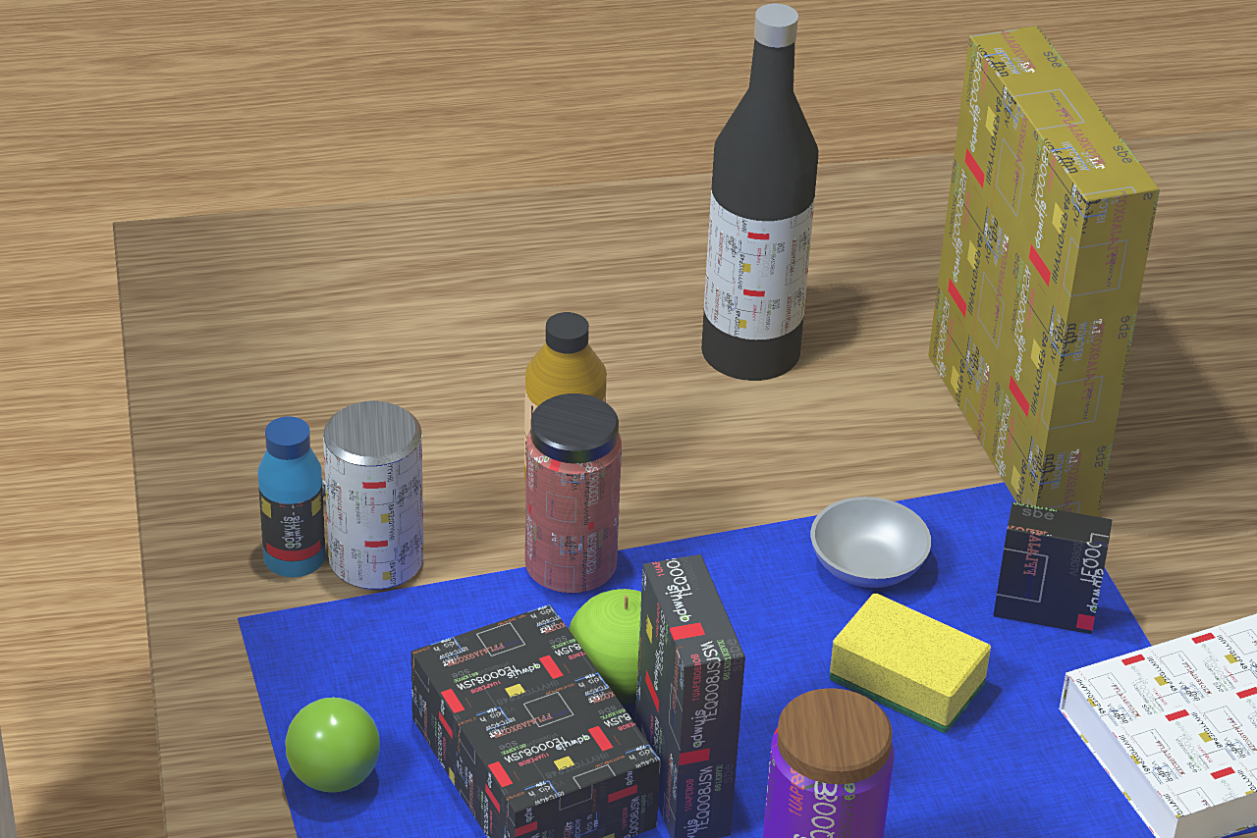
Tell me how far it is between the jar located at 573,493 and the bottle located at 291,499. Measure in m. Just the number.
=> 0.19
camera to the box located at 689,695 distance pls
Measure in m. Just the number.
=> 1.76
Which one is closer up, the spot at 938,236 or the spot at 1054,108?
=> spot at 1054,108
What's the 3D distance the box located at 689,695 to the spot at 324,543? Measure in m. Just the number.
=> 0.38
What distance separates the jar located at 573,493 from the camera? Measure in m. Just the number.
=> 1.95
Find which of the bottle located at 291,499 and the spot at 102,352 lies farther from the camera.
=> spot at 102,352
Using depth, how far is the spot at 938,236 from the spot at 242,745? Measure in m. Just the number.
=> 0.76
